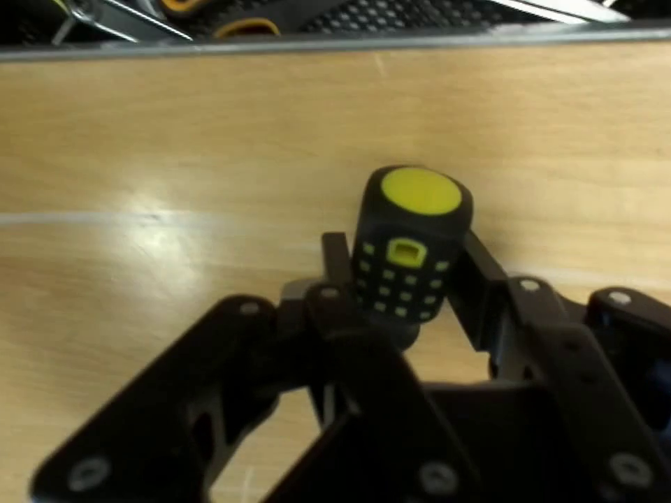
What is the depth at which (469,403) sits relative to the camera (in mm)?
91

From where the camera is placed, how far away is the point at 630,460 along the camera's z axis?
0.230ft

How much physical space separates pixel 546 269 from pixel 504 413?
0.305ft

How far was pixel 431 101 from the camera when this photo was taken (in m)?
0.16

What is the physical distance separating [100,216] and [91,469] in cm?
14.3

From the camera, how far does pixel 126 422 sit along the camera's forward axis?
8.3cm

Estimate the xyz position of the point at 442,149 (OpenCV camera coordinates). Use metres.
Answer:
(0.033, -0.032, 0.161)

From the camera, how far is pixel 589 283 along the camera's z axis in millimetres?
169

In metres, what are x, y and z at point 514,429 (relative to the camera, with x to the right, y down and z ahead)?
(0.030, 0.030, 0.086)

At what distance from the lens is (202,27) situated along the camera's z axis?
0.26 metres

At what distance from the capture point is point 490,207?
0.543ft

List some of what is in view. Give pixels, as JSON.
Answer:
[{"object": "screwdriver", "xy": [412, 240]}]

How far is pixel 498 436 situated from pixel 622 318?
0.171 ft

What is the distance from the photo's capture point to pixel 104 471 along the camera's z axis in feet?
0.24
